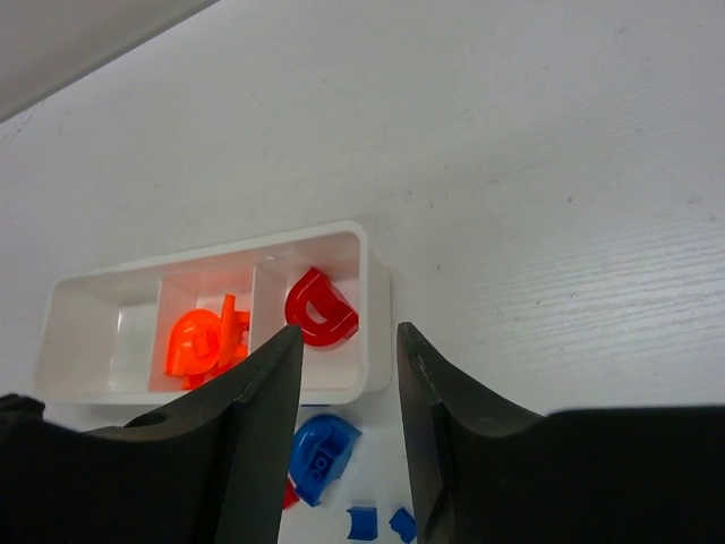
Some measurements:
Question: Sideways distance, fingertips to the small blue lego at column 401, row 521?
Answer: Looks like 0.026 m right.

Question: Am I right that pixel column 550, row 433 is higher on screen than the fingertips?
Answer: No.

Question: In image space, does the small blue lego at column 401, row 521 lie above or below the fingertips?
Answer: The small blue lego at column 401, row 521 appears below the fingertips in the picture.

